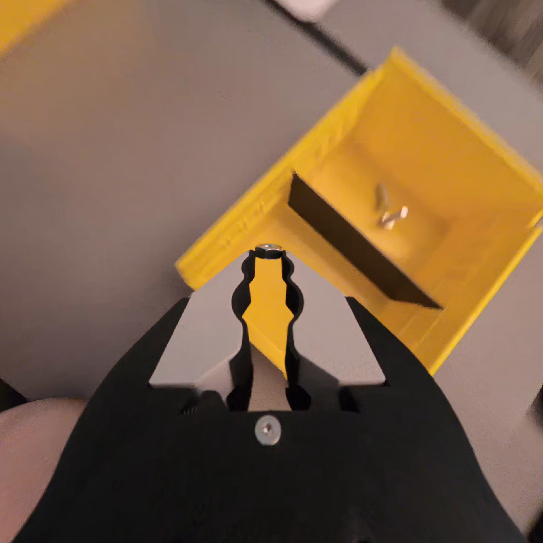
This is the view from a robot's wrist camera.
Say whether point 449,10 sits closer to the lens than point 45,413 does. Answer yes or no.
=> No.
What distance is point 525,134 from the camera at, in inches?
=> Close to 13.1 inches.
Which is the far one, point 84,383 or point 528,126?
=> My answer is point 528,126.
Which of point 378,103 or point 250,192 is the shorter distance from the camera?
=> Point 250,192 is in front.
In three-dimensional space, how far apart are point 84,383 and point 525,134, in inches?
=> ~26.6 inches
